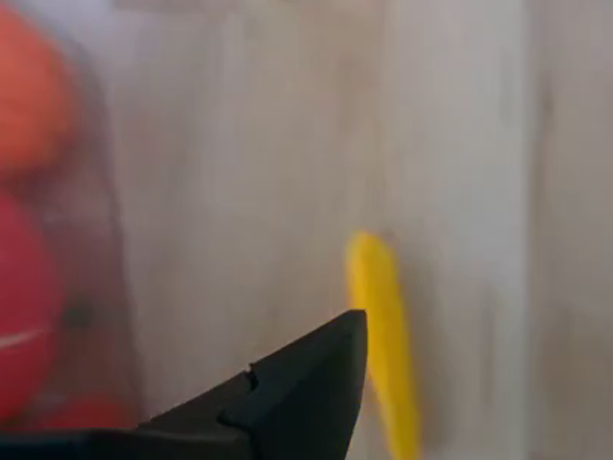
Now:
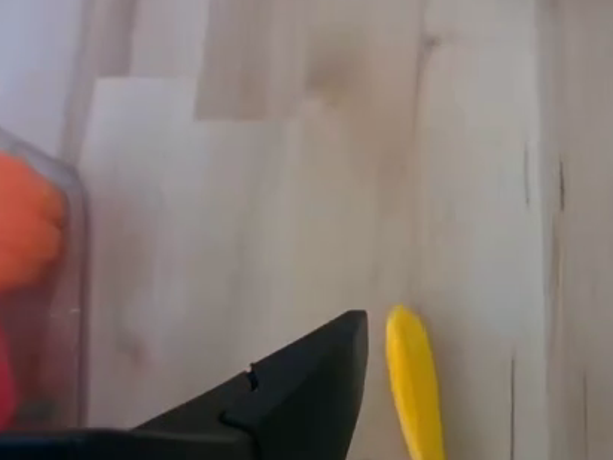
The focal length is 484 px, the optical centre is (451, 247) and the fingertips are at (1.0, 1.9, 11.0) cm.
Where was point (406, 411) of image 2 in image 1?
[372, 352]
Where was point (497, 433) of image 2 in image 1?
[470, 376]
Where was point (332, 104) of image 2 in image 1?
out of view
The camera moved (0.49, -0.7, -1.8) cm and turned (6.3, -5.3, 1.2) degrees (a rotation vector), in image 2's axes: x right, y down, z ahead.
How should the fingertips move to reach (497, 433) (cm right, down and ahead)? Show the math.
In image 1: (470, 376)
Lens distortion: small
Without the rotation = (470, 376) rotated by (-6.3, 5.3, -1.2) degrees = (520, 435)
Disparity in x = 520 − 497 = 23 px
Pixels from centre = 520 − 451 = 69 px
Depth = (focal length × move right − pixels from centre × move ahead) / disparity = (484 × 0.49 − 69 × (-1.8)) / 23 = (237.16 − (-124.2)) / 23 = 361.36 / 23 = 15.7 cm
Right of the camera = (x − centre x) × depth / focal length = (497 − 451) × 15.7 / 484 = 1.5 cm
Down from the camera = (y − centre y) × depth / focal length = (433 − 247) × 15.7 / 484 = 6.0 cm
From the fingertips = (right, down, depth) − fingertips = (1.5, 6.0, 15.7) − (1.0, 1.9, 11.0) = (0.5, 4.1, 4.7) cm
Would closing now pinch that exact spot? no
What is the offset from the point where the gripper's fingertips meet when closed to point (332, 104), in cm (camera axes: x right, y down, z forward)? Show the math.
In image 1: out of view, so can't triangulate
Estimated depth ≈ 18.6 cm
Right of the camera = (x − centre x) × depth / focal length = (332 − 451) × 18.6 / 484 = -4.6 cm
Down from the camera = (y − centre y) × depth / focal length = (104 − 247) × 18.6 / 484 = -5.5 cm
From the fingertips = (right, down, depth) − fingertips = (-4.6, -5.5, 18.6) − (1.0, 1.9, 11.0) = (-5.6, -7.4, 7.6) cm
Would closing now pinch that exact spot? no
